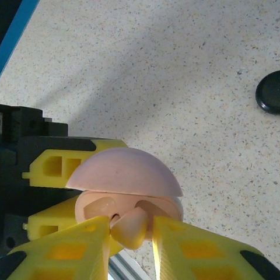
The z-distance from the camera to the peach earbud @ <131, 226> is 9 cm.
